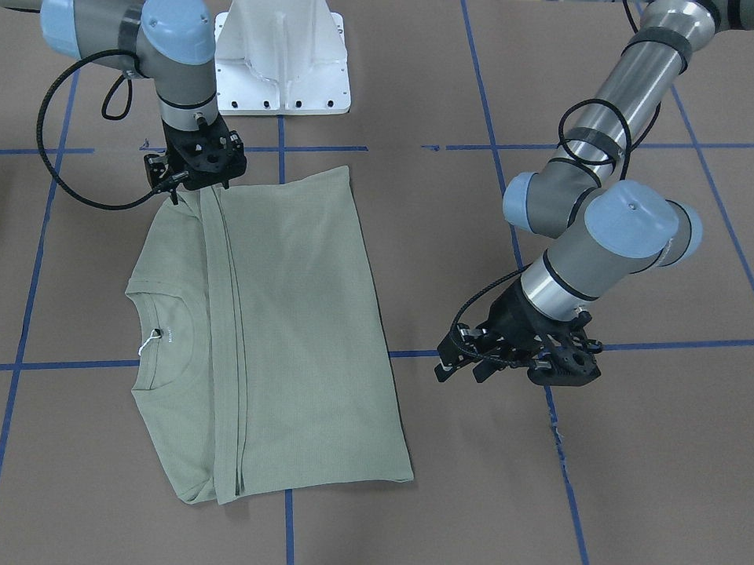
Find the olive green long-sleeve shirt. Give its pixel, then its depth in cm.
(263, 357), 82.5 cm
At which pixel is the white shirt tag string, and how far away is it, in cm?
(151, 336), 83.5 cm
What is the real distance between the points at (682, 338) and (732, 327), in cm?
8.9
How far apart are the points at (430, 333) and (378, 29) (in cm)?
67.5
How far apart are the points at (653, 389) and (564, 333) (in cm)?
36.6
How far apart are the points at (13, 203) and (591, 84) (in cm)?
112.5
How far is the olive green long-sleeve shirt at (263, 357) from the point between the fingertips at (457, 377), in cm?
28.7
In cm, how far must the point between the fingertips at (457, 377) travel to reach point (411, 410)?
10.2
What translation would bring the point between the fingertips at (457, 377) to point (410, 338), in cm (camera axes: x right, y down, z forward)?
-4.6, -4.2, 11.1
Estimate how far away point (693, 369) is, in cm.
85.5
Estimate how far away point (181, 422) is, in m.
0.783
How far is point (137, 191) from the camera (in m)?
0.948
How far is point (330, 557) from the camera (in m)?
0.723
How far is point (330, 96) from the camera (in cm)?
103.7
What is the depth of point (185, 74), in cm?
61.9
